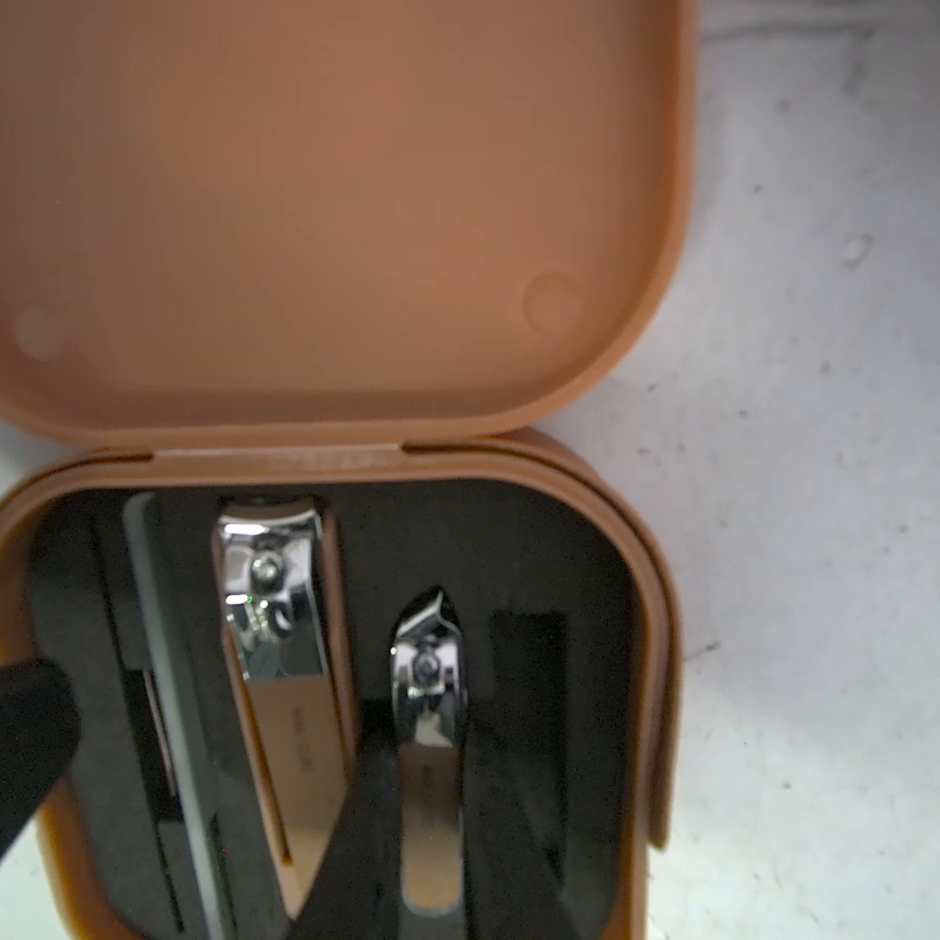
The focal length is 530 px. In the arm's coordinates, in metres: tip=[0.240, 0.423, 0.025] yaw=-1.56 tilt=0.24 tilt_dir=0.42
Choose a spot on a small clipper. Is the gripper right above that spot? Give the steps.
Small clipper: at (424, 674)
Where the gripper would land: (434, 721)
Gap right in the image ≈ -0.001 m
Gap up in the image ≈ 0.021 m
Image right, in the arm's axes = (cos(yaw), sin(yaw)) = (cos(-1.56), sin(-1.56)) = (0.011, -1.000)
Image up, in the arm's axes = (-sin(yaw), cos(yaw)) = (1.000, 0.011)
Move = gap right * image right + gap up * image up = -0.001 * (0.011, -1.000) + 0.021 * (1.000, 0.011) = (0.021, 0.001) m
New position = tip + move = (0.240, 0.423) + (0.021, 0.001) = (0.261, 0.424) m
Length of the move = sqrt(0.021^2 + 0.001^2) = 0.021 m
Lined up (within 0.02 m)? 0.021 >= 0.02, so no
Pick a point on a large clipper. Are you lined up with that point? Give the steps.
Large clipper: at (283, 652)
Where the gripper would land: (434, 721)
Gap right in the image ≈ -0.022 m
Gap up in the image ≈ 0.025 m
Image right, in the arm's axes = (cos(yaw), sin(yaw)) = (cos(-1.56), sin(-1.56)) = (0.011, -1.000)
Image up, in the arm's axes = (-sin(yaw), cos(yaw)) = (1.000, 0.011)
Move = gap right * image right + gap up * image up = -0.022 * (0.011, -1.000) + 0.025 * (1.000, 0.011) = (0.025, 0.022) m
New position = tip + move = (0.240, 0.423) + (0.025, 0.022) = (0.265, 0.445) m
Length of the move = sqrt(0.025^2 + 0.022^2) = 0.033 m
Lined up (within 0.02 m)? 0.033 >= 0.02, so no
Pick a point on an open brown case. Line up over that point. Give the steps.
Open brown case: at (270, 202)
Where the gripper would land: (434, 721)
Gap right in the image ≈ -0.024 m
Gap up in the image ≈ 0.087 m
Image right, in the arm's axes = (cos(yaw), sin(yaw)) = (cos(-1.56), sin(-1.56)) = (0.011, -1.000)
Image up, in the arm's axes = (-sin(yaw), cos(yaw)) = (1.000, 0.011)
Move = gap right * image right + gap up * image up = -0.024 * (0.011, -1.000) + 0.087 * (1.000, 0.011) = (0.087, 0.025) m
New position = tip + move = (0.240, 0.423) + (0.087, 0.025) = (0.327, 0.448) m
Length of the move = sqrt(0.087^2 + 0.025^2) = 0.091 m
Already lined up (within 0.02 m)? 0.091 >= 0.02, so no
